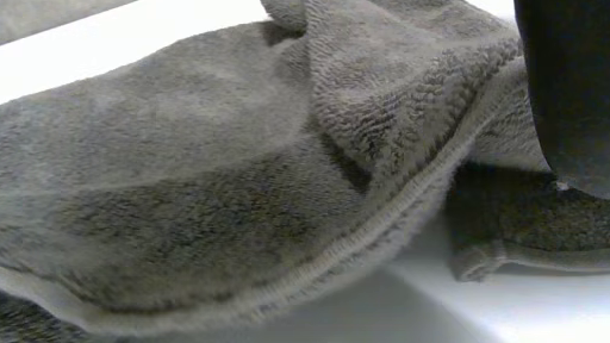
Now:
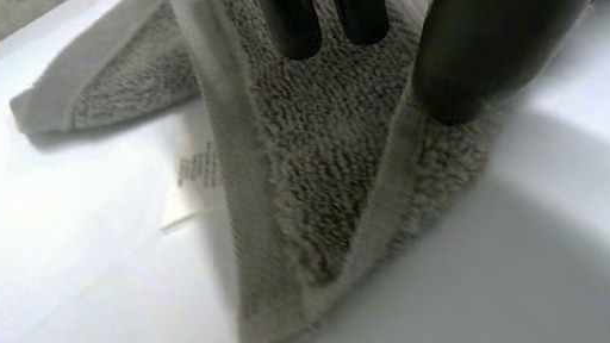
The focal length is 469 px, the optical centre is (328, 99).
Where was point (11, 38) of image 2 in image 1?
out of view
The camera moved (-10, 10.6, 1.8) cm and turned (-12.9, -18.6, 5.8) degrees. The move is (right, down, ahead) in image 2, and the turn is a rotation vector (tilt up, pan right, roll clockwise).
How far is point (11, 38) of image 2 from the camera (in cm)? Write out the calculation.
In image 1: out of view, so can't triangulate
Depth ≈ 54.4 cm
